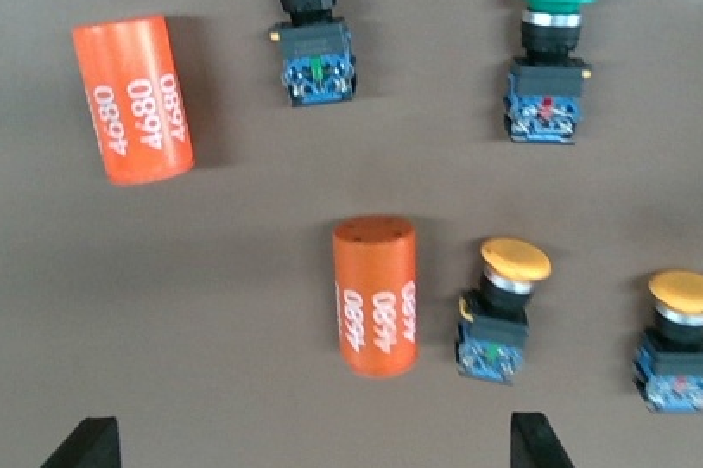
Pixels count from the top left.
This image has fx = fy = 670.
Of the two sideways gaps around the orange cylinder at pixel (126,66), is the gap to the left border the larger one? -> no
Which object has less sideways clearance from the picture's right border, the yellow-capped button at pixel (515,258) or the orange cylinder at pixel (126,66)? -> the yellow-capped button
